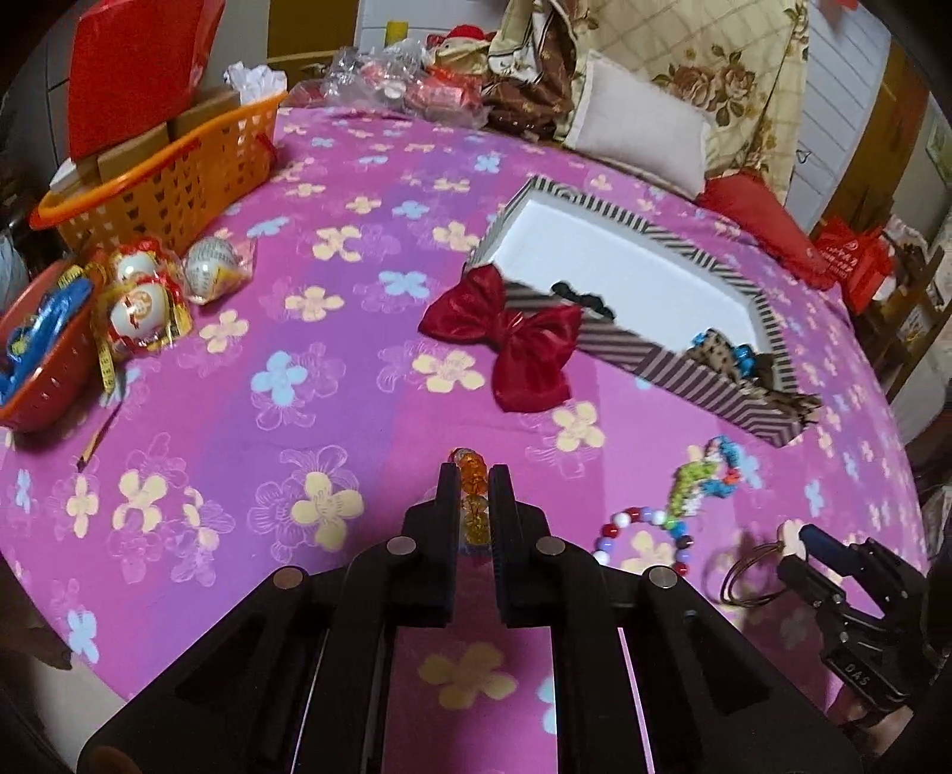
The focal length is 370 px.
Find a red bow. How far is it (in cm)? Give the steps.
Location: (534, 348)
Endpoints: (460, 282), (568, 383)
Apparent span = √((568 - 460)² + (383 - 282)²) = 148 px
Real span ≈ 10.0 cm
Distance from the camera = focal length × real span / apparent span = 370 × 10.0 / 148 = 25.0 cm
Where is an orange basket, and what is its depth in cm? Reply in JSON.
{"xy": [216, 175], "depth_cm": 27.3}
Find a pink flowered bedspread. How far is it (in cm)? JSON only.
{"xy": [289, 433], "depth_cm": 19.2}
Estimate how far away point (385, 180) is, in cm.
39.0
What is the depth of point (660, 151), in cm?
69.7
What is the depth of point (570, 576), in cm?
6.3
